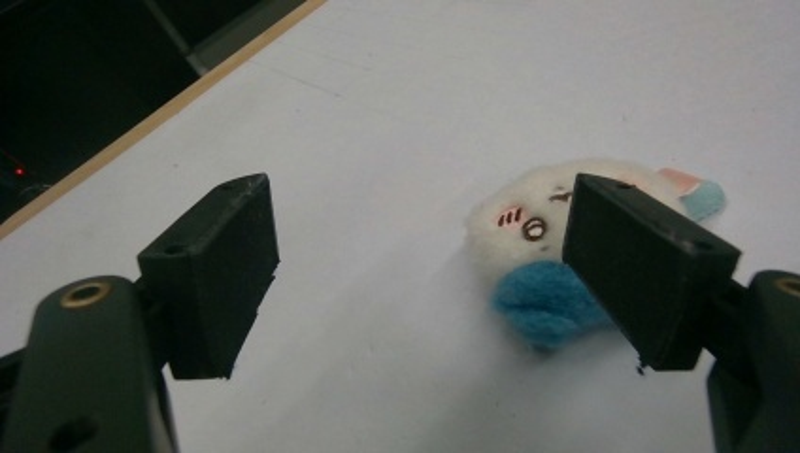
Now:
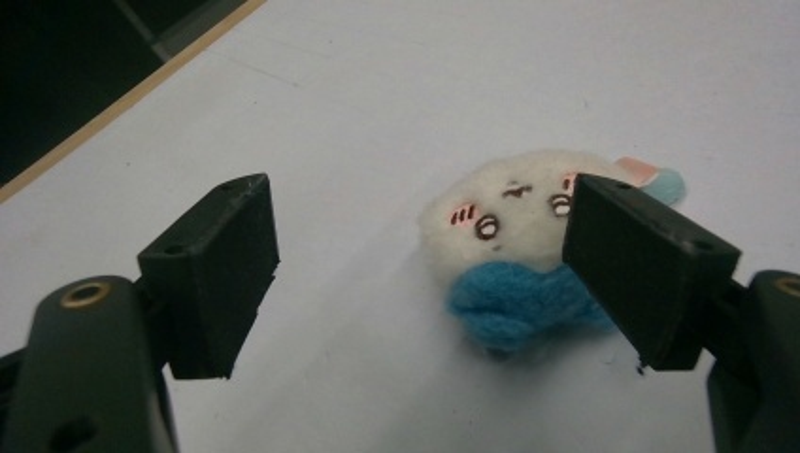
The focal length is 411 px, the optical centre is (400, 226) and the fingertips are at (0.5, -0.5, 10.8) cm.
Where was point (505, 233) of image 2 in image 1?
[552, 235]
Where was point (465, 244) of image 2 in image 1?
[512, 244]
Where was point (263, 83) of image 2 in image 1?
[304, 93]
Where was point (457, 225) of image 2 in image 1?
[504, 227]
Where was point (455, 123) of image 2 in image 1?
[496, 133]
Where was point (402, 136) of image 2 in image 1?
[444, 145]
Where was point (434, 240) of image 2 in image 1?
[482, 241]
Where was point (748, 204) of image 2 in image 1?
[789, 217]
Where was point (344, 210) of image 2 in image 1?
[386, 212]
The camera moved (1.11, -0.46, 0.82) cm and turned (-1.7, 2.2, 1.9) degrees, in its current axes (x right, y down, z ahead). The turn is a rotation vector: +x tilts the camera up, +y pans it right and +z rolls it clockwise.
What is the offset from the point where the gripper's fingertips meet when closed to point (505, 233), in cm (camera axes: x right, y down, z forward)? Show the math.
Match in image 1: (552, 235)
Lens distortion: small
Without the rotation = (552, 235) rotated by (1.7, -2.2, -1.9) degrees = (534, 218)
Disparity in x = 534 - 505 = 29 px
Pixels from centre = 534 - 400 = 134 px
Depth = (focal length * move right - pixels from centre * move ahead) / disparity = (411 * 1.11 - 134 * 0.82) / 29 = (456.21 - 109.88) / 29 = 346.33 / 29 = 11.9 cm
Right of the camera = (x - centre x) * depth / focal length = (505 - 400) * 11.9 / 411 = 3.0 cm
Down from the camera = (y - centre y) * depth / focal length = (233 - 226) * 11.9 / 411 = 0.2 cm
Offset = (right, down, depth) - fingertips = (3.0, 0.2, 11.9) - (0.5, -0.5, 10.8) = (2.5, 0.7, 1.1) cm
Would the fingertips close on that exact spot? maybe
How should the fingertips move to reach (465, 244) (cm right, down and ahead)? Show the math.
Match in image 1: (512, 244)
Lens distortion: small
Without the rotation = (512, 244) rotated by (1.7, -2.2, -1.9) degrees = (495, 228)
Disparity in x = 495 - 465 = 30 px
Pixels from centre = 495 - 400 = 95 px
Depth = (focal length * move right - pixels from centre * move ahead) / disparity = (411 * 1.11 - 95 * 0.82) / 30 = (456.21 - 77.9) / 30 = 378.31 / 30 = 12.6 cm
Right of the camera = (x - centre x) * depth / focal length = (465 - 400) * 12.6 / 411 = 2.0 cm
Down from the camera = (y - centre y) * depth / focal length = (244 - 226) * 12.6 / 411 = 0.6 cm
Offset = (right, down, depth) - fingertips = (2.0, 0.6, 12.6) - (0.5, -0.5, 10.8) = (1.5, 1.1, 1.8) cm
Would the fingertips close on that exact spot? maybe
